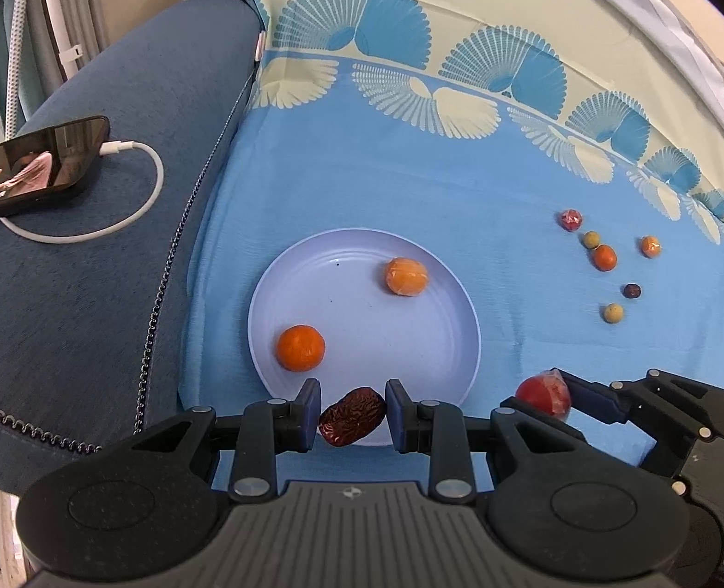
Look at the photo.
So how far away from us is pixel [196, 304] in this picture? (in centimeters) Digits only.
26

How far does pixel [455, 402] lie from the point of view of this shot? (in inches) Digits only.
10

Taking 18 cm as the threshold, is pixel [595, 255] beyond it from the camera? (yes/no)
Yes

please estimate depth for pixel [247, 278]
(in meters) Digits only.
0.30

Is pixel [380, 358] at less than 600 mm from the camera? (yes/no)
Yes

